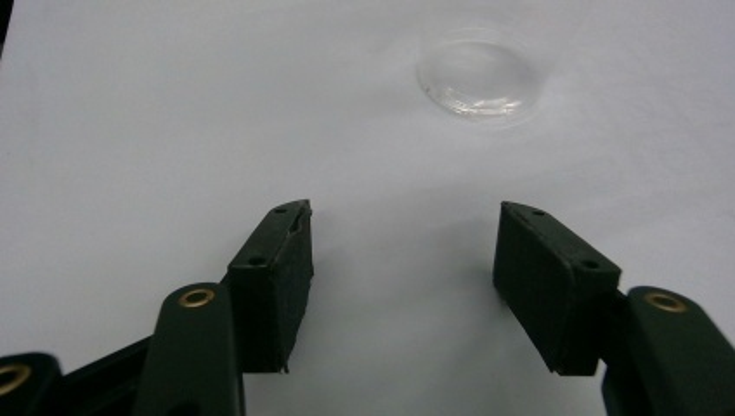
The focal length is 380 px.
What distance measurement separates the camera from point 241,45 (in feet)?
0.55

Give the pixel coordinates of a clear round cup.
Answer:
(477,77)

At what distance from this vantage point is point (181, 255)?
0.378ft

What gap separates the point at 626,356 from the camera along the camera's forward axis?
61 mm

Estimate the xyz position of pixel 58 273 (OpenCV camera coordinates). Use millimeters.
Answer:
(-93, 19, 112)

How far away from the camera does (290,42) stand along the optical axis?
0.17m

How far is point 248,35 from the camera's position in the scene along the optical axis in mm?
172

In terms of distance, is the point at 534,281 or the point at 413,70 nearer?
the point at 534,281

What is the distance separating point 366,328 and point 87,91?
0.491 ft

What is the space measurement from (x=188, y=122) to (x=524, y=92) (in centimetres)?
13.3

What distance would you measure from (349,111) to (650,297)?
113 millimetres

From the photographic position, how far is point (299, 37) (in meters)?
0.17

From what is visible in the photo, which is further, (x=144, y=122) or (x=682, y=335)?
(x=144, y=122)

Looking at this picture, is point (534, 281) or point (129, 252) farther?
point (129, 252)

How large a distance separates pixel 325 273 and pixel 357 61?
0.10 metres

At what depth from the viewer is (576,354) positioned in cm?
6.8

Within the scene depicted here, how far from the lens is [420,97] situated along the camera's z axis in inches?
5.88

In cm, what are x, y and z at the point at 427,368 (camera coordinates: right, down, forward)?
(1.6, 4.2, 9.8)
